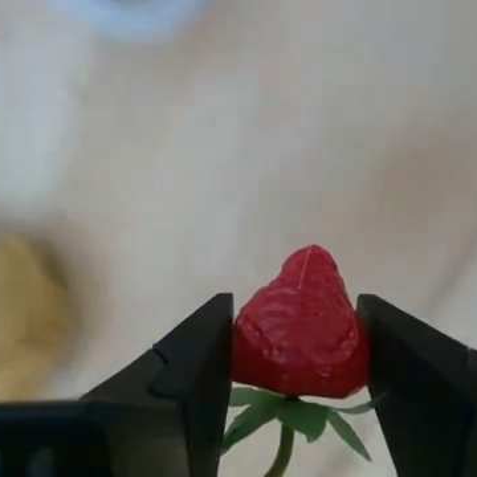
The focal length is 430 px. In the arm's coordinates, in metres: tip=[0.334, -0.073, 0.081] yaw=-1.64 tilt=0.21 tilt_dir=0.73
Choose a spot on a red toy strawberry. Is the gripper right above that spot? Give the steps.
Red toy strawberry: at (301, 339)
Going straight down, the gripper lands at: (301, 317)
Offset right in the image ≈ 0.001 m
Offset up in the image ≈ 0.004 m
Image right, in the arm's axes = (cos(yaw), sin(yaw)) = (cos(-1.64), sin(-1.64)) = (-0.069, -0.998)
Image up, in the arm's axes = (-sin(yaw), cos(yaw)) = (0.998, -0.069)
Move = offset right × image right + offset up × image up = 0.001 × (-0.069, -0.998) + 0.004 × (0.998, -0.069) = (0.004, -0.001) m
New position = tip + move = (0.334, -0.073) + (0.004, -0.001) = (0.338, -0.074) m
Length of the move = √(0.004² + (-0.001)²) = 0.004 m
Lined up (within 0.02 m)? 0.004 < 0.02, so yes
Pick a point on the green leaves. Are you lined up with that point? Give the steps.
Green leaves: at (278, 414)
Going straight down, the gripper lands at: (301, 317)
Offset right in the image ≈ -0.004 m
Offset up in the image ≈ -0.016 m
Image right, in the arm's axes = (cos(yaw), sin(yaw)) = (cos(-1.64), sin(-1.64)) = (-0.069, -0.998)
Image up, in the arm's axes = (-sin(yaw), cos(yaw)) = (0.998, -0.069)
Move = offset right × image right + offset up × image up = -0.004 × (-0.069, -0.998) + (-0.016) × (0.998, -0.069) = (-0.016, 0.005) m
New position = tip + move = (0.334, -0.073) + (-0.016, 0.005) = (0.318, -0.068) m
Length of the move = √((-0.016)² + 0.005²) = 0.017 m
Lined up (within 0.02 m)? 0.017 < 0.02, so yes
